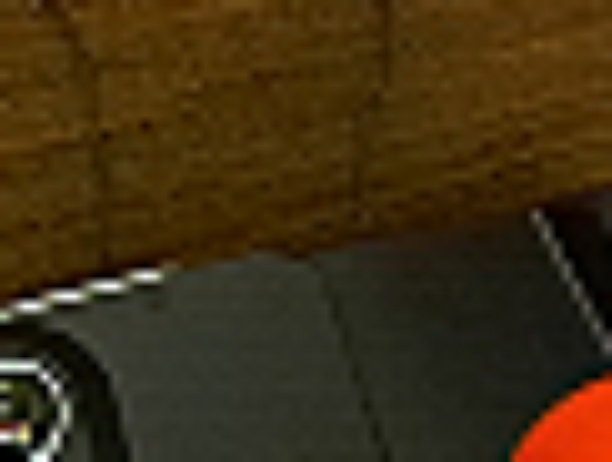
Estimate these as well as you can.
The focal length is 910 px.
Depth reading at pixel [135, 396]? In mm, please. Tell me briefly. About 464 millimeters.
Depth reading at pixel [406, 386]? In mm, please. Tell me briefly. About 539 millimeters.
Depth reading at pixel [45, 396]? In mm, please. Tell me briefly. About 451 millimeters.
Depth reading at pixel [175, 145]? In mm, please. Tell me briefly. About 658 millimeters.
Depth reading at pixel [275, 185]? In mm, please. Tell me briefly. About 619 millimeters.
